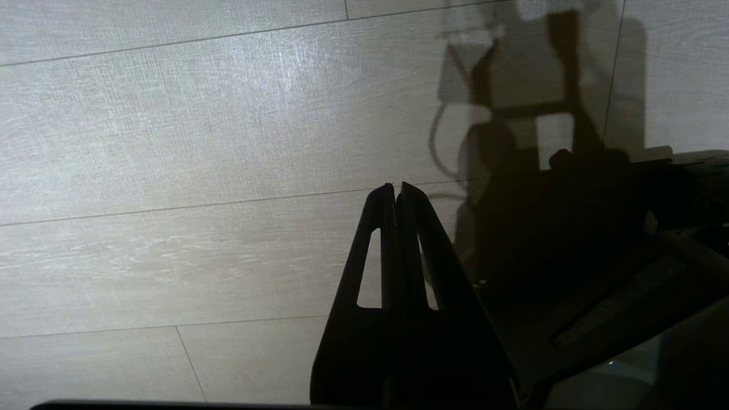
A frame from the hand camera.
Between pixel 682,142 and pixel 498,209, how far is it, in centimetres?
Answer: About 22.2 centimetres.
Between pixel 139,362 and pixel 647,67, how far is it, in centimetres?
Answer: About 82.5 centimetres.
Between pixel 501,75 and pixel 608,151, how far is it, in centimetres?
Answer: About 16.4 centimetres.
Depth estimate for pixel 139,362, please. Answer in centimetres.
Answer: About 62.4 centimetres.
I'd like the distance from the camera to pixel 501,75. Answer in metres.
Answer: About 0.426 metres.
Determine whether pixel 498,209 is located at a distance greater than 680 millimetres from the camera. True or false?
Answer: False.
